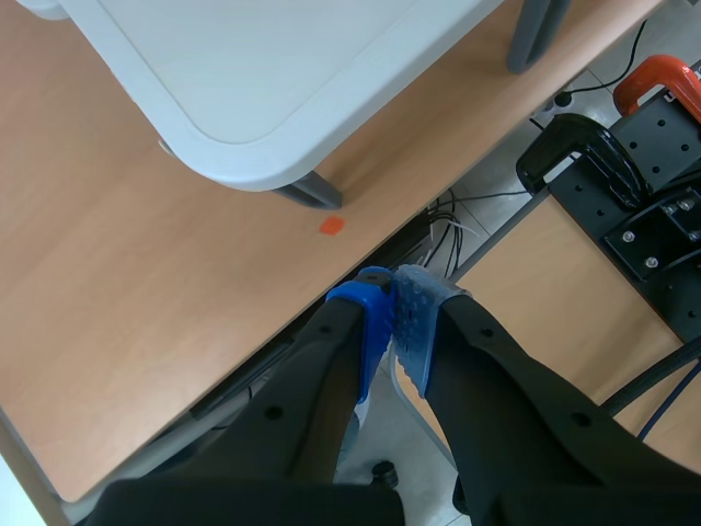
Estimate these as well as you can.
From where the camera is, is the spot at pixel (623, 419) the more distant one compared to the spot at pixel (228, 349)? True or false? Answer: False.
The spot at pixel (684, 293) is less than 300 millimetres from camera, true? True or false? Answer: False.
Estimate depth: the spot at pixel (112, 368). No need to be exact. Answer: 519 millimetres.
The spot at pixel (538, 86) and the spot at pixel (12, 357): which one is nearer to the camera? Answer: The spot at pixel (538, 86).
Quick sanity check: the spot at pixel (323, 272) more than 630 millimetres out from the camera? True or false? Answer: False.
